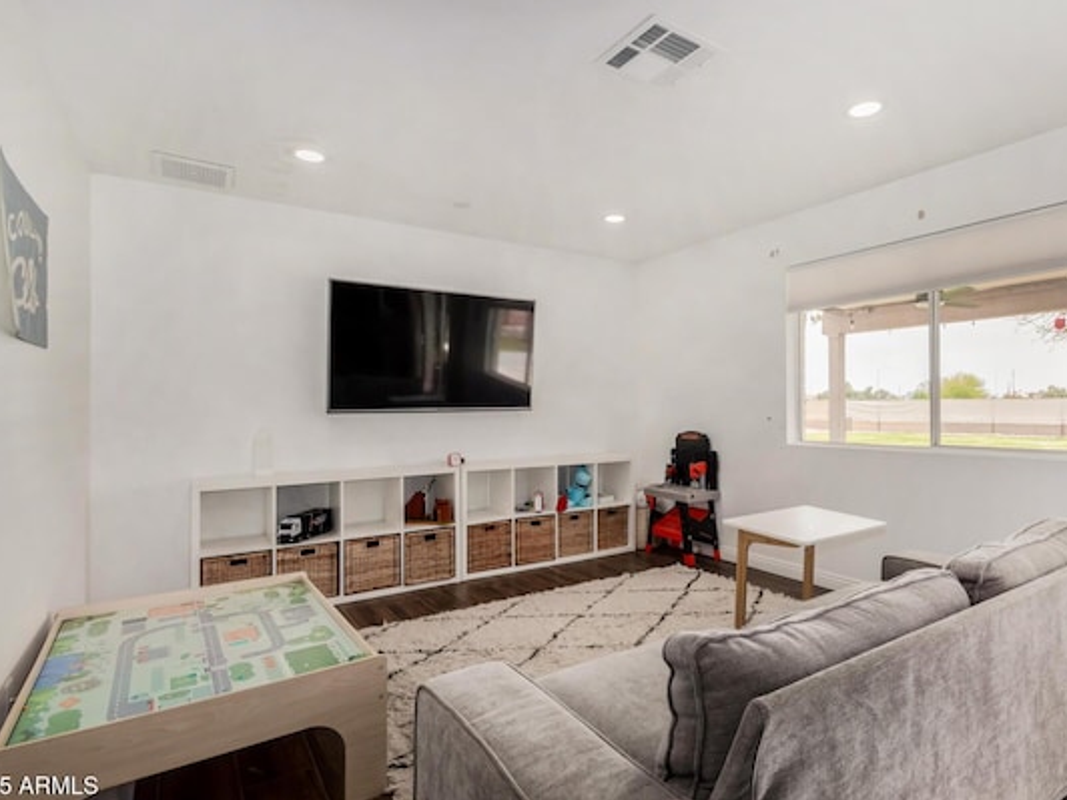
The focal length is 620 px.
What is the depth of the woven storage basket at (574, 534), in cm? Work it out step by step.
Opposite edges: (577, 511), (576, 555)
True size ≈ 33.4 cm
Apparent size = √((577 - 576)² + (555 - 511)²) = 44 px
Distance from the camera = focal length × true size / apparent size = 620 × 33.4 / 44 = 470.6 cm
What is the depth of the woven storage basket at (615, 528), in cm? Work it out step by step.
Opposite edges: (613, 507), (613, 549)
True size ≈ 33.3 cm
Apparent size = 549 - 507 = 42 px
Distance from the camera = focal length × true size / apparent size = 620 × 33.3 / 42 = 491.6 cm
